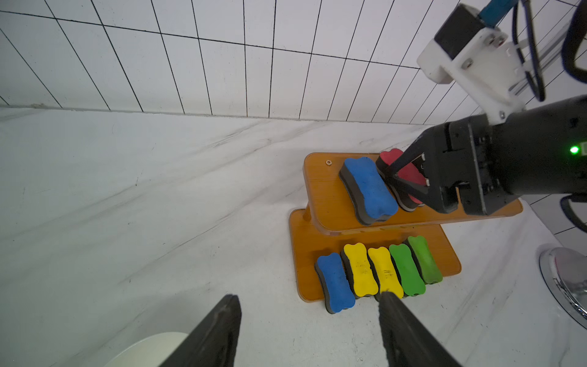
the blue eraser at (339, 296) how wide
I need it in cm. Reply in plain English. 3.5 centimeters or so.
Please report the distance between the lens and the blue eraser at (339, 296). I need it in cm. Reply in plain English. It's roughly 27.2 centimeters from the lens.
